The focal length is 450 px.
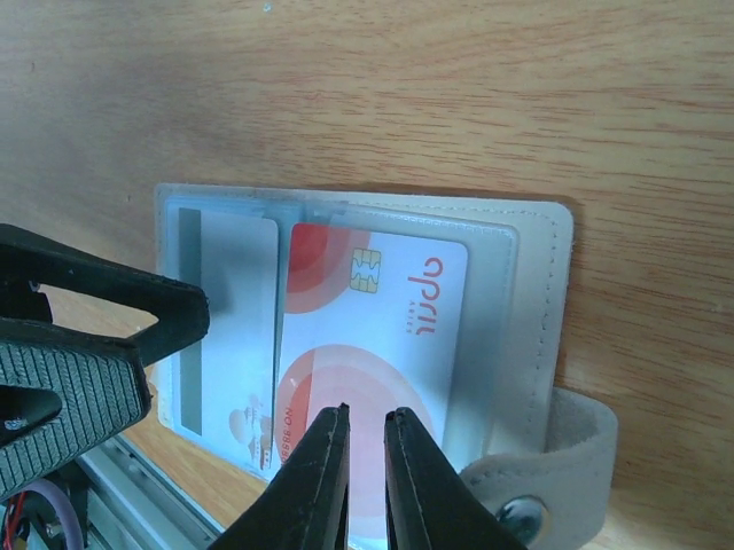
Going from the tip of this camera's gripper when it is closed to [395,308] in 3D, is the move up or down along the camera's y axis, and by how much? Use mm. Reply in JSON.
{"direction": "up", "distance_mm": 24}

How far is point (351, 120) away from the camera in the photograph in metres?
0.127

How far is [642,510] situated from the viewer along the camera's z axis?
93 millimetres

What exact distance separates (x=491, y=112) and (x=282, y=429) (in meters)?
0.112

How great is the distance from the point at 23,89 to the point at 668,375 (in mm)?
347

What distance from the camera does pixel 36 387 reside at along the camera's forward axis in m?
0.084

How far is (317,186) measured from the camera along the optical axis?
0.451ft

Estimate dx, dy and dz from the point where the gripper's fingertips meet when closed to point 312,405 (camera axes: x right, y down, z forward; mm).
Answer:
(-16, 7, 41)

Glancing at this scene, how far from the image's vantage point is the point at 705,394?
0.278 ft

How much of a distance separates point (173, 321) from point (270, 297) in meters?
0.035

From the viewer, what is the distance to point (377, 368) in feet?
0.398

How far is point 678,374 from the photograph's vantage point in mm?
87

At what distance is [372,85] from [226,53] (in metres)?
0.066

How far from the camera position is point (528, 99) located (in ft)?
0.323

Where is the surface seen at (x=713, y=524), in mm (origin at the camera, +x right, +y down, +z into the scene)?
(67, 49, 86)

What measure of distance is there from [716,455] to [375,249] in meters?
0.083

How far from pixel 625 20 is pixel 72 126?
25.4 cm

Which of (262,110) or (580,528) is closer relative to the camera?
(580,528)

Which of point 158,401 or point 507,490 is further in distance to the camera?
point 158,401

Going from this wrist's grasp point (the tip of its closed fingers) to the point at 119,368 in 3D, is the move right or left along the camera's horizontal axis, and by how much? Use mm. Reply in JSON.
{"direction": "left", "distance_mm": 48}

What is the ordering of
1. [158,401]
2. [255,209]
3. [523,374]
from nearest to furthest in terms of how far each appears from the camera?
[523,374]
[255,209]
[158,401]

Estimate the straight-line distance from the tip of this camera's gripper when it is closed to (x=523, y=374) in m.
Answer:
0.037

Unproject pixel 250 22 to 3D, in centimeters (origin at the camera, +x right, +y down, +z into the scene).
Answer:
(-3.7, -8.2, 14.8)

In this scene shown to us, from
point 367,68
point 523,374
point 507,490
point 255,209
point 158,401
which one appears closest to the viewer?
point 507,490

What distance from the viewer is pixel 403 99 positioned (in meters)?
0.117

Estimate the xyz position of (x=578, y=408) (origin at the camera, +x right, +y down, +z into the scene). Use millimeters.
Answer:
(46, 29, 96)

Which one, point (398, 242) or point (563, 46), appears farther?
point (398, 242)
